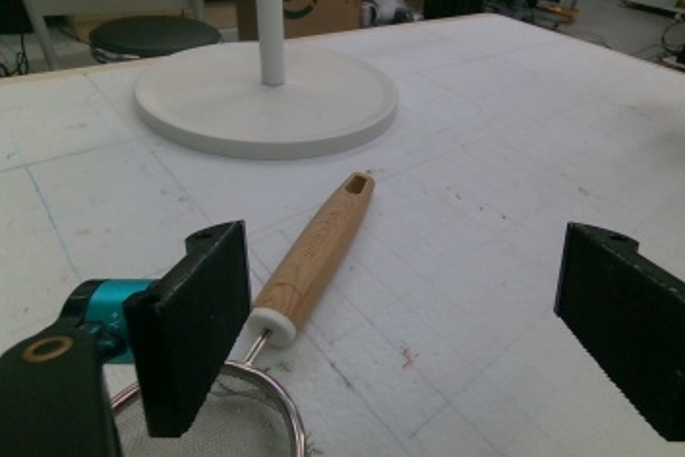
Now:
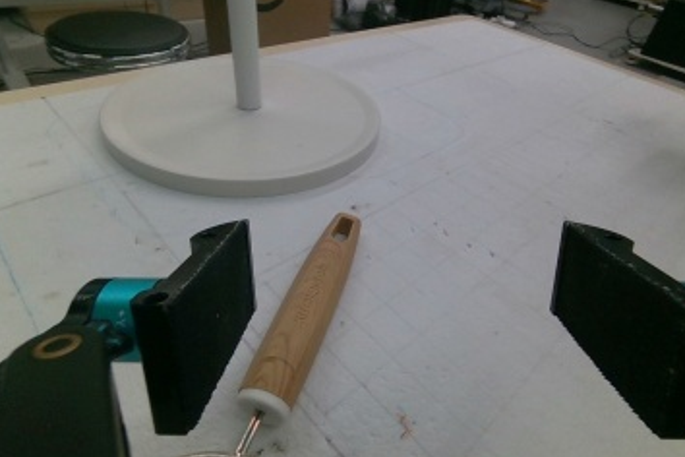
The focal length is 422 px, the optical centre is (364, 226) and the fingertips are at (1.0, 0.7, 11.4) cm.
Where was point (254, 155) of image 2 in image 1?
[275, 123]
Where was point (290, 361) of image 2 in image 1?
[298, 287]
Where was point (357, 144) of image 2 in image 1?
[374, 116]
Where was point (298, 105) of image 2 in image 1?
[320, 83]
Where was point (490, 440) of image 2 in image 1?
[492, 375]
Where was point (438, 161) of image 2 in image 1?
[454, 136]
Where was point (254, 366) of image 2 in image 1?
[265, 290]
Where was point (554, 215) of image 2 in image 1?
[568, 186]
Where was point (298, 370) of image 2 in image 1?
[306, 297]
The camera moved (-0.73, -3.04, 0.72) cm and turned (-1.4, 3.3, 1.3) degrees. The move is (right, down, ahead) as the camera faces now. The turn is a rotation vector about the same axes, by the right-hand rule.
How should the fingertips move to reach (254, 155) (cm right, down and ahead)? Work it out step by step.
Match in image 1: (275, 123)
Lens distortion: small
With the camera's turn undone = (275, 123) rotated by (1.4, -3.3, -1.3) degrees = (246, 113)
Shift in y = 113 - 155 = -42 px
Pixels from centre = 113 - 226 = -113 px
Depth = (focal length * move down - pixels from centre * move ahead) / shift = (422 * (-3.04) - (-113) * 0.72) / (-42) = (-1282.88 - (-81.36)) / (-42) = -1201.52 / (-42) = 28.6 cm
Right of the camera = (x - centre x) * depth / focal length = (254 - 364) * 28.6 / 422 = -7.5 cm
Down from the camera = (y - centre y) * depth / focal length = (155 - 226) * 28.6 / 422 = -4.8 cm
From the fingertips = (right, down, depth) - fingertips = (-7.5, -4.8, 28.6) - (1.0, 0.7, 11.4) = (-8.5, -5.5, 17.2) cm
Would closing now pinch that exact spot? no
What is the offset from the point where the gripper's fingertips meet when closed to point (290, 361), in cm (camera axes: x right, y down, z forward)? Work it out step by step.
Match in image 1: (298, 287)
Lens distortion: small
With the camera's turn undone = (298, 287) rotated by (1.4, -3.3, -1.3) degrees = (274, 279)
Shift in y = 279 - 361 = -82 px
Pixels from centre = 279 - 226 = 53 px
Depth = (focal length * move down - pixels from centre * move ahead) / shift = (422 * (-3.04) - 53 * 0.72) / (-82) = (-1282.88 - 38.16) / (-82) = -1321.04 / (-82) = 16.1 cm
Right of the camera = (x - centre x) * depth / focal length = (290 - 364) * 16.1 / 422 = -2.8 cm
Down from the camera = (y - centre y) * depth / focal length = (361 - 226) * 16.1 / 422 = 5.2 cm
From the fingertips = (right, down, depth) - fingertips = (-2.8, 5.2, 16.1) - (1.0, 0.7, 11.4) = (-3.8, 4.5, 4.7) cm
Would closing now pinch that exact spot? no
